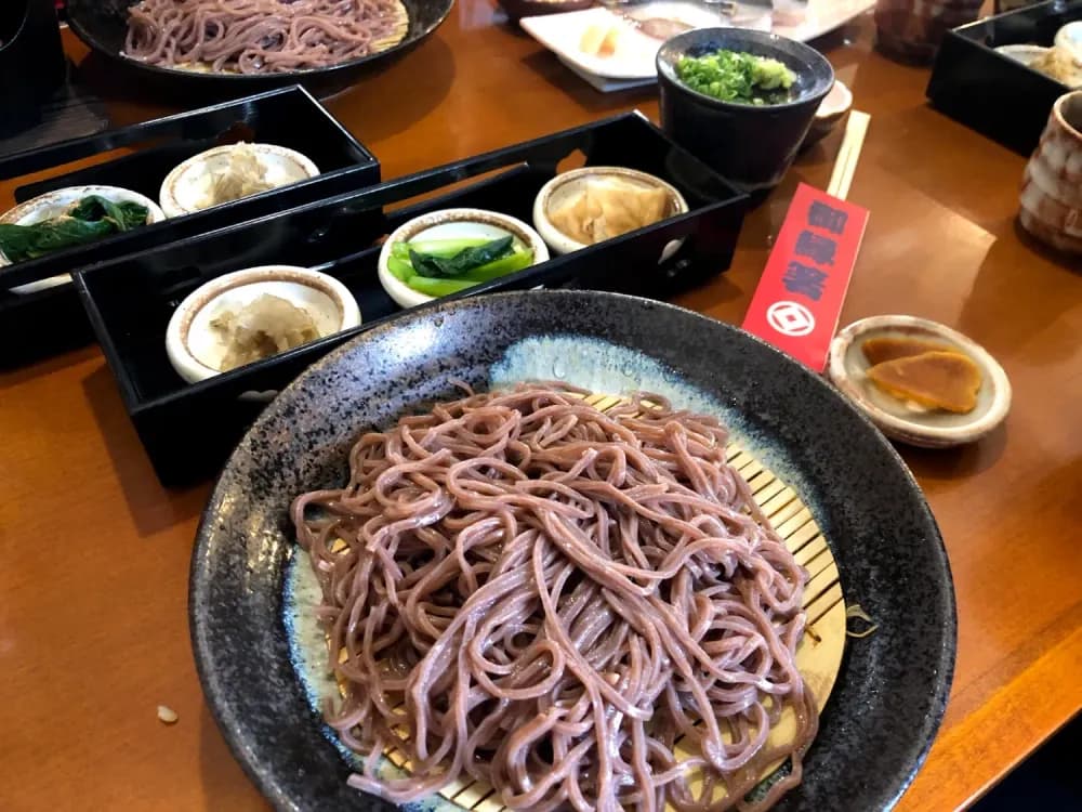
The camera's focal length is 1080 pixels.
Q: Let me know the depth of the black bento box near [352, 259].
A: 48.7 cm.
Q: distance camera the black bowl near [736, 123]
A: The depth is 51.2 cm.
Q: Where along the depth axis is the small round dish near [239, 293], counting from the camera?
A: Approximately 44.0 cm.
Q: Tell which is farther away: the green leafy vegetable near [456, 262] or the spot at pixel [13, 573].
A: The green leafy vegetable near [456, 262].
